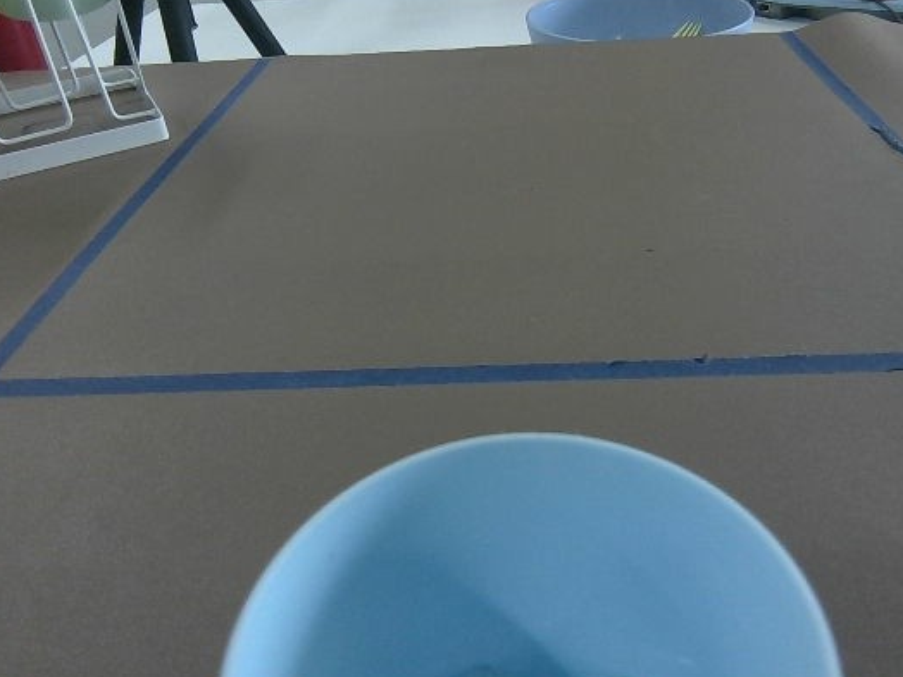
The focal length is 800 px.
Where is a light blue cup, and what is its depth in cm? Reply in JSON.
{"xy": [562, 562], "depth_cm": 15.9}
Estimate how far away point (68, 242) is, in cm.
39.0
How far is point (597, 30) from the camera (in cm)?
77.6
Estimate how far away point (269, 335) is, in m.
0.32
